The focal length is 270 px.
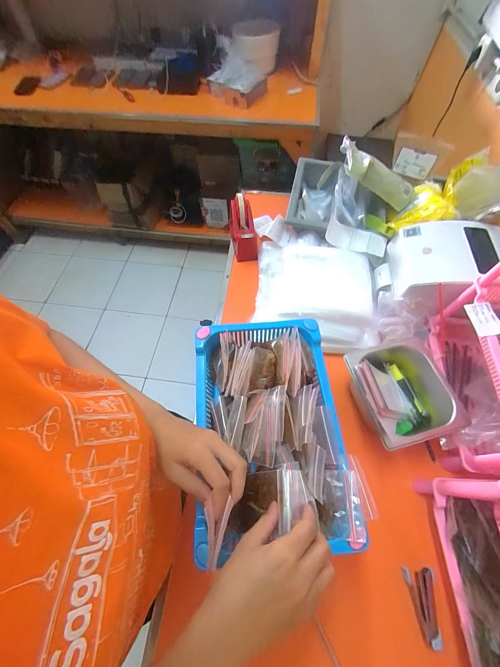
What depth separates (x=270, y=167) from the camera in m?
1.55

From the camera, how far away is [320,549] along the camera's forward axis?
27.0 cm

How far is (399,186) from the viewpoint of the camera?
72.4 centimetres

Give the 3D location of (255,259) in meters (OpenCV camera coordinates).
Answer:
(0.015, -0.210, 0.764)

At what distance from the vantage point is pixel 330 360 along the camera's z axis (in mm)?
621

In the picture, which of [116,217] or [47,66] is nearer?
[47,66]

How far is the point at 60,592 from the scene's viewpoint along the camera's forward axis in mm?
177

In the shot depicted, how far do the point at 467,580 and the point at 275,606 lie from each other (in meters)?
0.37

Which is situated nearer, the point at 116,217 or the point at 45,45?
the point at 45,45

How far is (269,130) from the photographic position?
3.730 feet

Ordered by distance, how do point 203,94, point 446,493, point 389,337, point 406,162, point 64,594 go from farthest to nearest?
point 203,94, point 406,162, point 389,337, point 446,493, point 64,594

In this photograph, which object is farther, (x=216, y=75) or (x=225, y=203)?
(x=225, y=203)

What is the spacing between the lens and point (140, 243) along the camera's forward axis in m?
1.90

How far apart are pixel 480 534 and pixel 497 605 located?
83mm

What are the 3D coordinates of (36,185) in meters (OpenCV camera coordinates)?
(-1.321, -0.916, 1.662)

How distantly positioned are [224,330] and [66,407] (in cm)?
25.6

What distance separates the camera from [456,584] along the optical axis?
39.7 cm

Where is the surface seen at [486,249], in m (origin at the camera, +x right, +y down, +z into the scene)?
(0.544, -0.194, 0.617)

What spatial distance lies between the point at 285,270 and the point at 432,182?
1.673 feet

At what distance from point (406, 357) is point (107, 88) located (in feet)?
5.40

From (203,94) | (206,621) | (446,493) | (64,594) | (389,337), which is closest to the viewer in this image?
(64,594)

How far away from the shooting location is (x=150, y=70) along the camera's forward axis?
128.9 centimetres

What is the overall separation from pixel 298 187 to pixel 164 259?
52.50 inches
